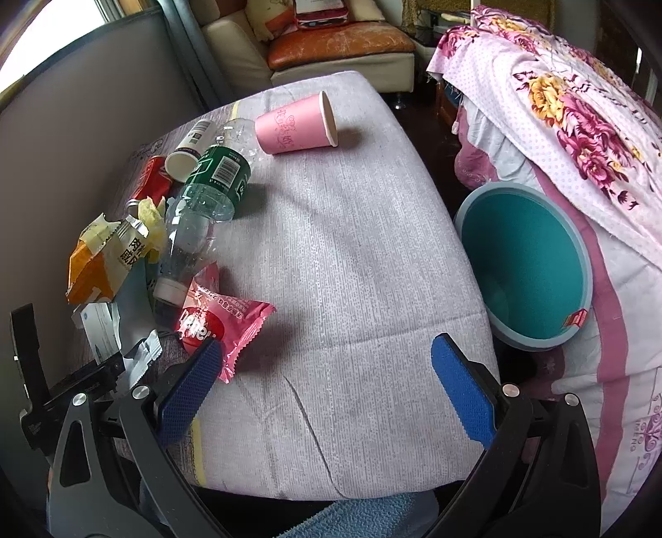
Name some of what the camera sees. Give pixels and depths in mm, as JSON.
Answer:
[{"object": "pink paper cup", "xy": [296, 124], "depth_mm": 245}, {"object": "pink snack packet", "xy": [226, 319], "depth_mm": 172}, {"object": "teal bin", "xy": [526, 265], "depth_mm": 360}]

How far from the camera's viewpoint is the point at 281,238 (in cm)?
24.7

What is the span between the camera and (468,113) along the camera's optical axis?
19.19 inches

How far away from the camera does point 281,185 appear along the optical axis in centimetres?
27.5

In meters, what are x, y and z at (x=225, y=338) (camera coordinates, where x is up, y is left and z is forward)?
(-0.052, 0.074, 0.170)

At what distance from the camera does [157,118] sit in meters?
0.657

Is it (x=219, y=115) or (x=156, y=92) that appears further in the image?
(x=156, y=92)

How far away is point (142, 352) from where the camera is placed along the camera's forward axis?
13.9 cm

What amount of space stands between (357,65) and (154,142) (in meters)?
0.861

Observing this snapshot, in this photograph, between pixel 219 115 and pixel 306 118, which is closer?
pixel 306 118

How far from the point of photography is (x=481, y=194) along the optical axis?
0.291 meters

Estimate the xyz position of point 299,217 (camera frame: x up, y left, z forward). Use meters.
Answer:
(0.049, 0.027, 0.247)

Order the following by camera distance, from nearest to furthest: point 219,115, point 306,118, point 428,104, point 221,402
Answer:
point 221,402, point 306,118, point 219,115, point 428,104

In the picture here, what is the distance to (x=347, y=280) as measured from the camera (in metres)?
0.211

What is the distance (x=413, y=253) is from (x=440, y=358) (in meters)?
0.128

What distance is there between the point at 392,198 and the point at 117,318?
270 millimetres

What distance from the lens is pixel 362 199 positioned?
0.824 ft

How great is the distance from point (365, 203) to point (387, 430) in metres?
0.206
